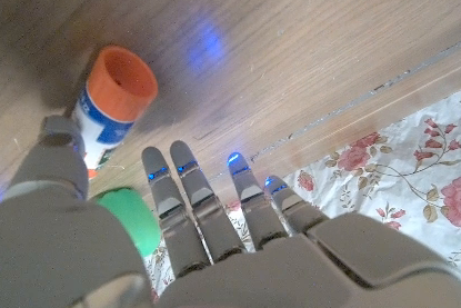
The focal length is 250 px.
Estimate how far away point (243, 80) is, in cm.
17.6
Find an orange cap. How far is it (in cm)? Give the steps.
Pixel: (133, 80)
Edges: (107, 115), (136, 56)
Size in pixels = √((136 − 107)² + (115 − 56)²) = 66 px
True size ≈ 2.9 cm
Depth = focal length × true size / size in pixels = 250 × 2.9 / 66 = 11.0 cm
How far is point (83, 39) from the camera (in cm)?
10.6
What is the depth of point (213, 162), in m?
0.31
